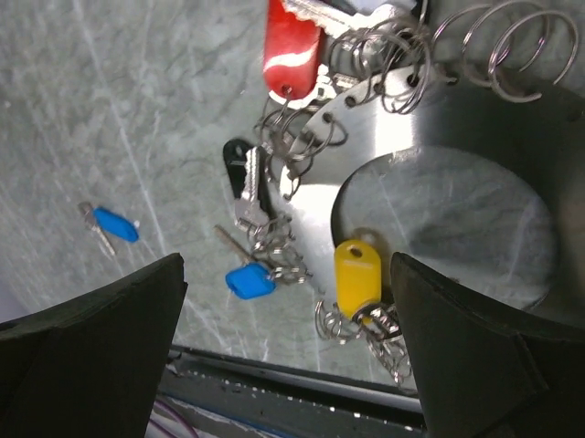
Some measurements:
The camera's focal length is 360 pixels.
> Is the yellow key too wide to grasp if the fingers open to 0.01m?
yes
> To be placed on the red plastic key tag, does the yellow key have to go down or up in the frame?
up
